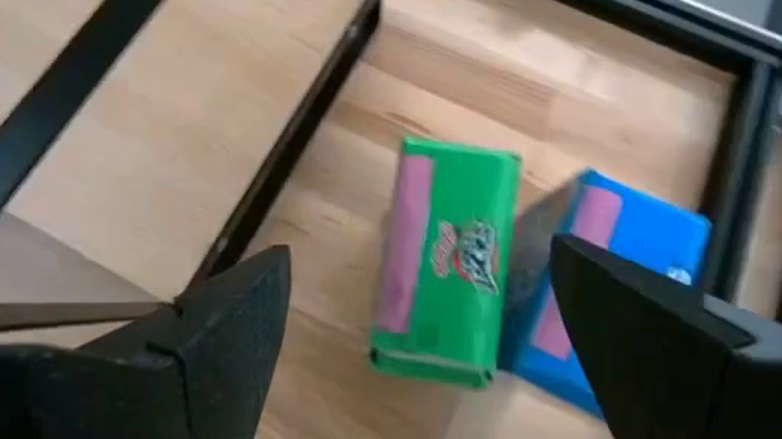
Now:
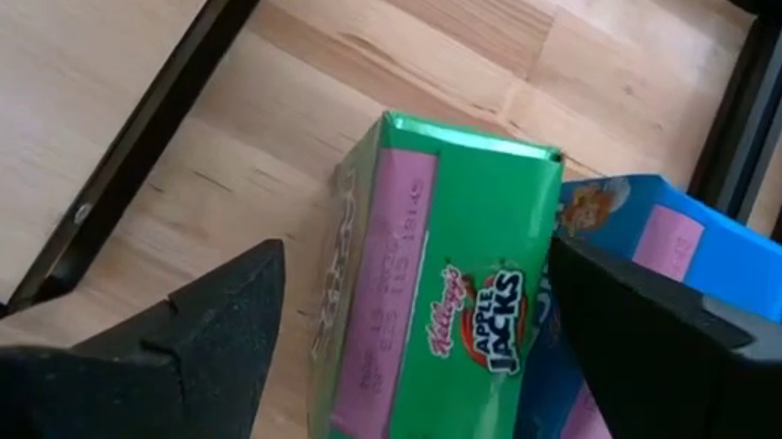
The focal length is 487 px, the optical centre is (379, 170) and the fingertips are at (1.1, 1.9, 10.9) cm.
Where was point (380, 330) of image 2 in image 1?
[402, 262]
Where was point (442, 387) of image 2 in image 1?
[443, 294]
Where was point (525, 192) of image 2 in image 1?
[490, 177]
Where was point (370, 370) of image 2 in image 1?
[398, 289]
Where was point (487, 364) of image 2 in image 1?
[472, 281]
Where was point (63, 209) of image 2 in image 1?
[212, 239]
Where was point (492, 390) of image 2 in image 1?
[476, 296]
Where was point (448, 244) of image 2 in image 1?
[443, 210]
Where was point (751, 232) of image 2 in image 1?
[671, 206]
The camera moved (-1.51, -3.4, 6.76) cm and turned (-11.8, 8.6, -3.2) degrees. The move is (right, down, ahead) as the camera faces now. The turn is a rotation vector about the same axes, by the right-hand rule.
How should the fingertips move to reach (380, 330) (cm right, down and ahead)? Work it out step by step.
Match in image 1: (402, 262)
Lens distortion: small
Corrected for the turn = (402, 262) rotated by (11.8, -8.6, 3.2) degrees = (326, 160)
Parallax in y = 160 − 330 = -170 px
Pixels from centre = 160 − 170 = -10 px
Depth = (focal length × move down − pixels from centre × move ahead) / parallax = (487 × (-3.4) − (-10) × 6.76) / (-170) = (-1655.8 − (-67.6)) / (-170) = -1588.2 / (-170) = 9.3 cm
Right of the camera = (x − centre x) × depth / focal length = (380 − 379) × 9.3 / 487 = 0.0 cm
Down from the camera = (y − centre y) × depth / focal length = (330 − 170) × 9.3 / 487 = 3.1 cm
Offset = (right, down, depth) − fingertips = (0.0, 3.1, 9.3) − (1.1, 1.9, 10.9) = (-1.1, 1.2, -1.6) cm
Between the fingers? yes
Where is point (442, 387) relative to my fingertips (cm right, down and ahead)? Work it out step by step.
Match in image 1: (443, 294)
Lens distortion: small
Corrected for the turn = (443, 294) rotated by (11.8, -8.6, 3.2) degrees = (365, 192)
Parallax in y = 192 − 387 = -195 px
Pixels from centre = 192 − 170 = 22 px
Depth = (focal length × move down − pixels from centre × move ahead) / parallax = (487 × (-3.4) − 22 × 6.76) / (-195) = (-1655.8 − 148.72) / (-195) = -1804.52 / (-195) = 9.3 cm
Right of the camera = (x − centre x) × depth / focal length = (442 − 379) × 9.3 / 487 = 1.2 cm
Down from the camera = (y − centre y) × depth / focal length = (387 − 170) × 9.3 / 487 = 4.1 cm
Offset = (right, down, depth) − fingertips = (1.2, 4.1, 9.3) − (1.1, 1.9, 10.9) = (0.1, 2.2, -1.6) cm
Between the fingers? maybe
